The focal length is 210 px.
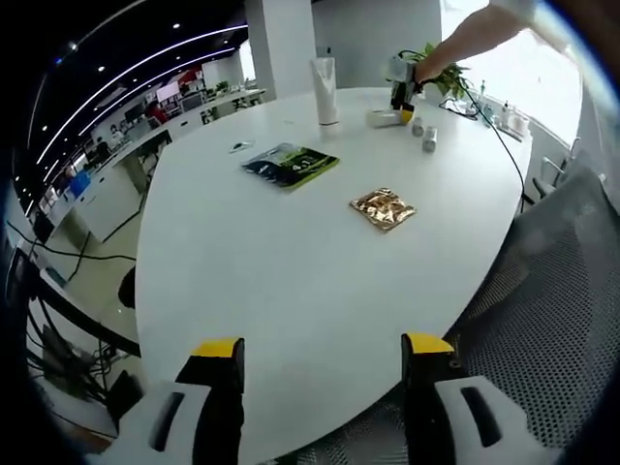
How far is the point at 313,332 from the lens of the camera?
15.4 centimetres

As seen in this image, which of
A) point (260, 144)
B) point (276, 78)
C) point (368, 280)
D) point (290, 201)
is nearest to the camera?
point (368, 280)

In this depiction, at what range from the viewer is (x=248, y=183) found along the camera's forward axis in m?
0.307

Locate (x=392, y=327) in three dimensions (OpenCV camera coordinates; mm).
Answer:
(59, 67, 150)

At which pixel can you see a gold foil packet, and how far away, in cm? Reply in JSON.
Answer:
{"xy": [383, 206], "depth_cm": 24.1}

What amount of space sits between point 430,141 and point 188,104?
4.003 meters

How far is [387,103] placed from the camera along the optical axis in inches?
26.65

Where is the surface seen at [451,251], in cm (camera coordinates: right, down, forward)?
(14.4, 0.7, 19.1)

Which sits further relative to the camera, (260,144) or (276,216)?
(260,144)

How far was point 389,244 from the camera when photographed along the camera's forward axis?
0.204 m

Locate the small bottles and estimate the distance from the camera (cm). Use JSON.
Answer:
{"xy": [428, 139], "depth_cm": 33.7}

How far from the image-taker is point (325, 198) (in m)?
0.262

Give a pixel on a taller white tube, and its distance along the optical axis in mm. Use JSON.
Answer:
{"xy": [325, 89], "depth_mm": 321}

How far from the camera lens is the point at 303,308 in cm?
16.9

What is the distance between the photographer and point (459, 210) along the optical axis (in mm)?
230

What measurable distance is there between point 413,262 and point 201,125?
94.75 inches

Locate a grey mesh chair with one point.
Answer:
(552, 291)

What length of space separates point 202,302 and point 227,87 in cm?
543.1

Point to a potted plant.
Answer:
(446, 74)

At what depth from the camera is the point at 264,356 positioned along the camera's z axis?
0.143m

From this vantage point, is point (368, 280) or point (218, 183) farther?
point (218, 183)

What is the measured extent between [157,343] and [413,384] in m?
0.229
